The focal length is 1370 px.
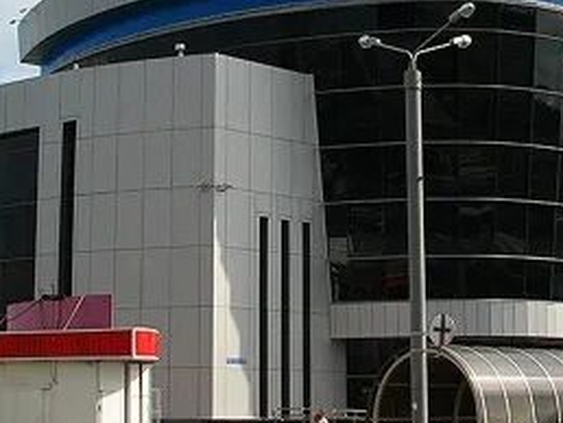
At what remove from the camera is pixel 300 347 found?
58.5 metres

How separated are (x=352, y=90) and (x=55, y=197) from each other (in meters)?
13.6

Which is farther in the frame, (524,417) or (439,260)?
(439,260)

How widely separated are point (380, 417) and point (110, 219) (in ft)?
75.4

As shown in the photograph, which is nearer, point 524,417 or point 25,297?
point 524,417

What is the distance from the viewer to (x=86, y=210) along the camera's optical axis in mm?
58208

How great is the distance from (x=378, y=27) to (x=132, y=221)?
13670 millimetres

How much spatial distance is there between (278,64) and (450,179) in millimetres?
9201

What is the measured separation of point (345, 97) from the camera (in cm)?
5950

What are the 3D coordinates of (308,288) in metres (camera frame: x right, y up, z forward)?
(1.18, -3.31, 59.10)

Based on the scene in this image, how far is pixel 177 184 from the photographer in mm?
56168

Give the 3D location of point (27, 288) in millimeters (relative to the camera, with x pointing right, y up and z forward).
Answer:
(-11053, -3351, 60123)

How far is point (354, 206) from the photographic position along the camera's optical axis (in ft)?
195

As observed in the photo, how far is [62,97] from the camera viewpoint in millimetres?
59580

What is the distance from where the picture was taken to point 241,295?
56159mm

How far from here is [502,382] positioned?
3419 centimetres

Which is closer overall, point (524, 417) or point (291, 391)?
point (524, 417)

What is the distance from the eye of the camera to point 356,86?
5941 cm

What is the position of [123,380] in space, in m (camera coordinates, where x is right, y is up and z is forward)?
(-3.22, -3.44, 28.21)

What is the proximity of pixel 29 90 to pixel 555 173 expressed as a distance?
23.8 m

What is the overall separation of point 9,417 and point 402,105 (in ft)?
109
